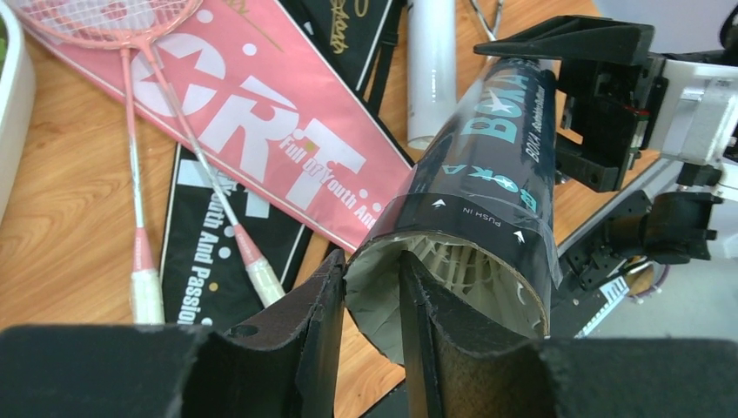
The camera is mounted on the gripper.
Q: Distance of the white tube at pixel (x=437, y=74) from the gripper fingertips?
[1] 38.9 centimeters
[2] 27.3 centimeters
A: 1
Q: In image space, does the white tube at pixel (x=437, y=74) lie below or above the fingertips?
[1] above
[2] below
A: 1
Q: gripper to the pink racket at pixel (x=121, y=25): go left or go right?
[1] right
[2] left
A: 2
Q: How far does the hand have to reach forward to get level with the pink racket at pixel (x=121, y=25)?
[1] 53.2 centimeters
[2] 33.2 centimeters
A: 2
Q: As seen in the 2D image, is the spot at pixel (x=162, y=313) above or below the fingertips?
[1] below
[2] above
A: 1
